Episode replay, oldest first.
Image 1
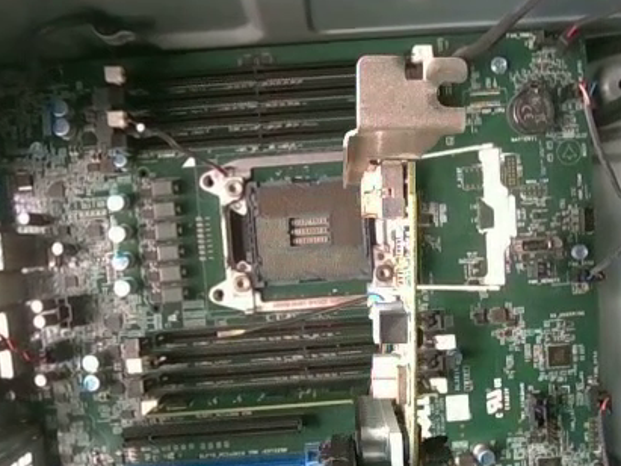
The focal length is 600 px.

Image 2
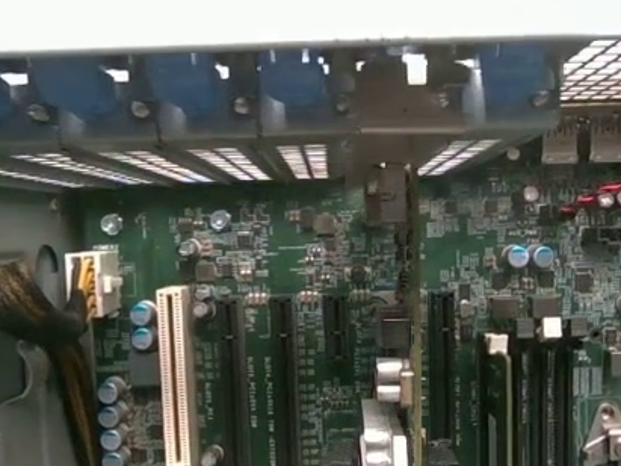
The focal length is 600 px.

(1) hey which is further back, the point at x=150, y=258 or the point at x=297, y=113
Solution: The point at x=150, y=258.
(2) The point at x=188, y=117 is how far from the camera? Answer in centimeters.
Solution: 12.3cm.
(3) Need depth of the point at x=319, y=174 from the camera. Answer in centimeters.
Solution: 21.0cm.
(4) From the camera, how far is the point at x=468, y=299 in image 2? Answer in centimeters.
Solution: 23.0cm.
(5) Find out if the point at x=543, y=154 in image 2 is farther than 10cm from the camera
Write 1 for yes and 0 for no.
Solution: 1
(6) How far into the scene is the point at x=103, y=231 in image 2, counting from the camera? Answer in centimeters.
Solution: 23.6cm.
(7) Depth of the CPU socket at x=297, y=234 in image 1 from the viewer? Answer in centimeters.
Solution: 29.6cm.
